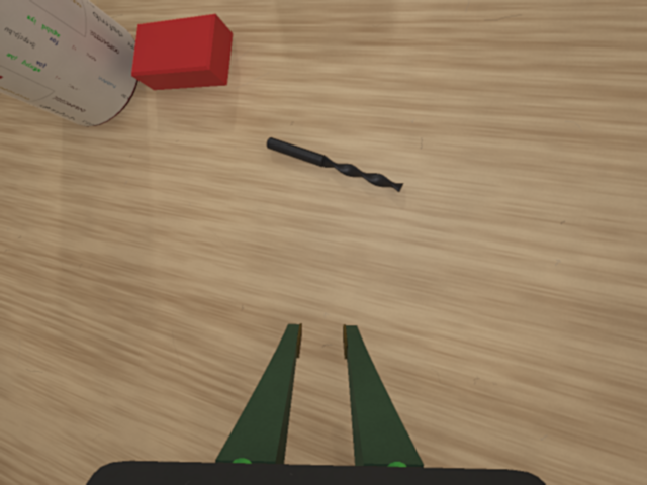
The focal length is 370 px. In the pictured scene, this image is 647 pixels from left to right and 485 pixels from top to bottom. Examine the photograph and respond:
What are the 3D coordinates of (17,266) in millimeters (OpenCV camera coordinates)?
(-225, 17, 271)

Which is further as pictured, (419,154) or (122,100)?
(122,100)

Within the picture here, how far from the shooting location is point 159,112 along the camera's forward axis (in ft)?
0.796

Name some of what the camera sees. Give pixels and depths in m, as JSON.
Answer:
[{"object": "can", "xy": [66, 59], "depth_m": 0.203}, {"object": "block", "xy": [183, 53], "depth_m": 0.213}]

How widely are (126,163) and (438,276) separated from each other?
21.2cm

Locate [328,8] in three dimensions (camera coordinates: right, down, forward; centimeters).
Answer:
(0.3, -13.5, 21.2)

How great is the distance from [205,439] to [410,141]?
0.203m

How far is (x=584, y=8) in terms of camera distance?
0.564 feet

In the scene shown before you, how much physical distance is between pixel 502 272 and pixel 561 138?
0.067 meters

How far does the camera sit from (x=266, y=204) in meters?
0.213

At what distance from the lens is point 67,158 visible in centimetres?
26.4

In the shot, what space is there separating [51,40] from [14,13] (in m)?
0.018

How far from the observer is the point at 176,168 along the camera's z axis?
0.235 m

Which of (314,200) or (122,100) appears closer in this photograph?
(314,200)

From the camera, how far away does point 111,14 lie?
0.263 m

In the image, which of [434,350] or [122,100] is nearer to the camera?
[434,350]

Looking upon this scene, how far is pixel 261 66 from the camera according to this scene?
0.222 m

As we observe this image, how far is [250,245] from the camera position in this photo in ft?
0.704
